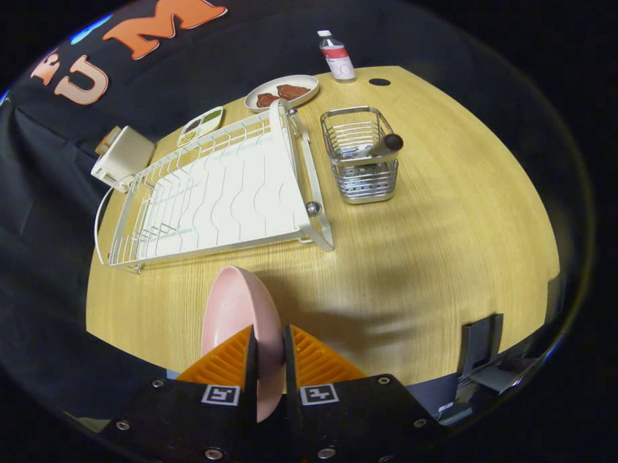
Can you tell how far the spot at 158,346 is from the camera?
(A) 26.3 cm (B) 13.8 cm
Answer: (A)
Can you tell how far the spot at 440,340 is from the camera?
(A) 34.6 cm (B) 18.4 cm
Answer: (B)
Can you tell how far the spot at 348,116 is from the camera?
(A) 36.1 cm (B) 74.4 cm (C) 153.3 cm (D) 17.5 cm
Answer: (A)
